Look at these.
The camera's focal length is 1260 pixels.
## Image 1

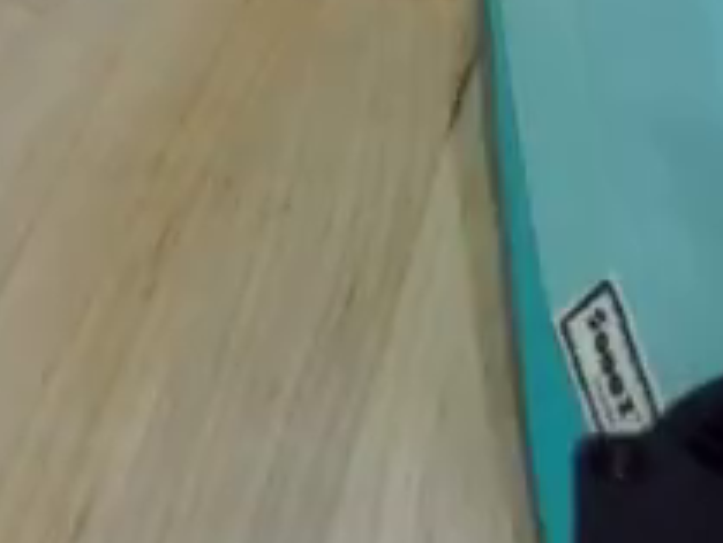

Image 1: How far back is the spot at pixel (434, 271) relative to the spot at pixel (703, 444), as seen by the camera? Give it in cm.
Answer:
15.1
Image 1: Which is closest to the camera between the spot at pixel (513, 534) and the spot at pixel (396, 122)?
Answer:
spot at pixel (513, 534)
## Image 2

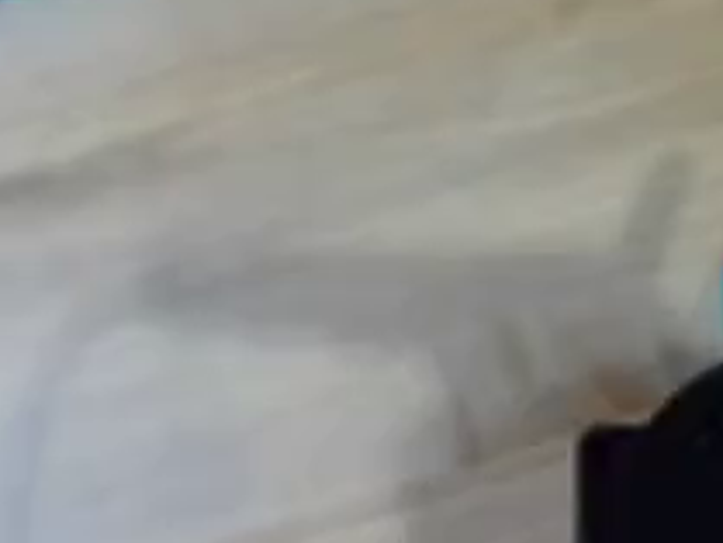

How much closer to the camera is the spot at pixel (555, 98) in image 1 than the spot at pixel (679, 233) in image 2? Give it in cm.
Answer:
20.9
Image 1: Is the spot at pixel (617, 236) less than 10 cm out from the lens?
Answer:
Nope
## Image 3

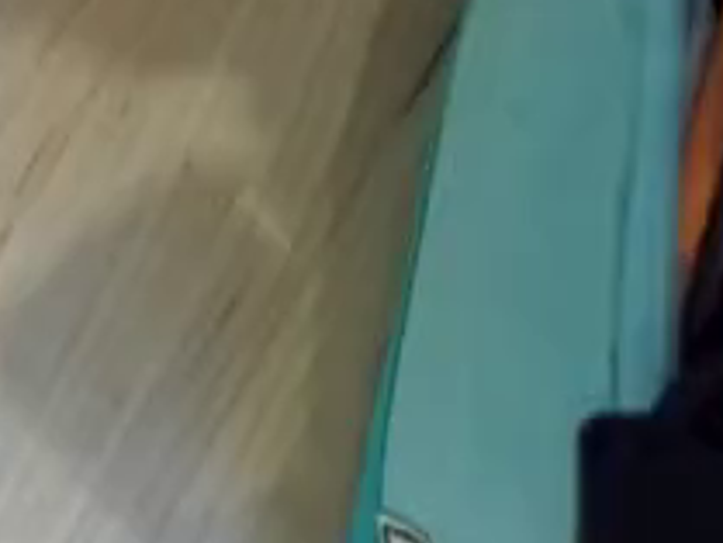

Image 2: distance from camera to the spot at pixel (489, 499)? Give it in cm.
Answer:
43.3
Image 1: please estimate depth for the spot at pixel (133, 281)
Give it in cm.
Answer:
31.3
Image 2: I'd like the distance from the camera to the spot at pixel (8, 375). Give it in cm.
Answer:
44.1
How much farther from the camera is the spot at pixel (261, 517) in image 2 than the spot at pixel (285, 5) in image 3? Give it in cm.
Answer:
15.7
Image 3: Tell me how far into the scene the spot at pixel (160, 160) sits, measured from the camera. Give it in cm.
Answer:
27.6
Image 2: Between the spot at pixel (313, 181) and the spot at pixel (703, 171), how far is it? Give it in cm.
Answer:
13.9
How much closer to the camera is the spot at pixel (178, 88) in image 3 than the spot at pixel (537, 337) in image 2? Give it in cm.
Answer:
16.2
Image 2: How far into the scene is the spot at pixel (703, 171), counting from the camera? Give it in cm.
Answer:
44.2
